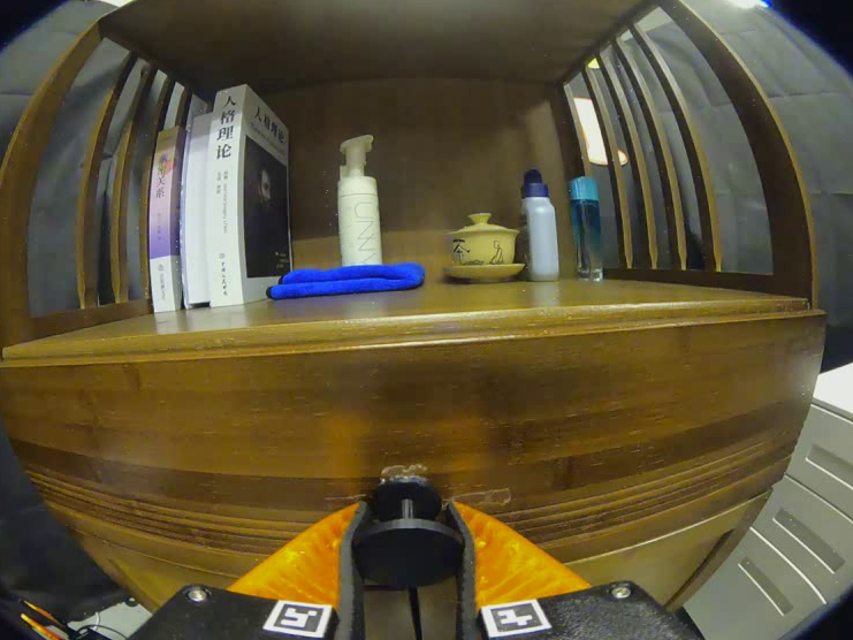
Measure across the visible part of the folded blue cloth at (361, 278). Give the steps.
True span: about 14.2 cm
Opposite edges: (272, 286), (424, 273)
Span in the image = sqrt((424 - 272)^2 + (286 - 273)^2) = 153 px
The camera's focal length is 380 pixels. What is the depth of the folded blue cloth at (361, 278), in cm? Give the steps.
Depth = focal length * true span / span in the image = 380 * 14.2 / 153 = 35.3 cm
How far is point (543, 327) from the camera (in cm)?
13.2
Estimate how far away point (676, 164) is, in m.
0.24
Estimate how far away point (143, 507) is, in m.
0.15
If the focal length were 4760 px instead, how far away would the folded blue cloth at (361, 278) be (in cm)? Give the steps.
Depth = focal length * true span / span in the image = 4760 * 14.2 / 153 = 441.8 cm
